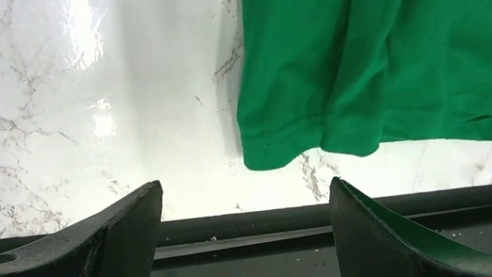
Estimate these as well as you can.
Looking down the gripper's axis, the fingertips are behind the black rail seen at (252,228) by 3.4 cm.
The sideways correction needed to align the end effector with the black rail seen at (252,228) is 0.5 cm right.
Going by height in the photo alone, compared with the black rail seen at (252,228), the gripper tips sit higher.
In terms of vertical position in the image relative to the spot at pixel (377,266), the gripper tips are further up.
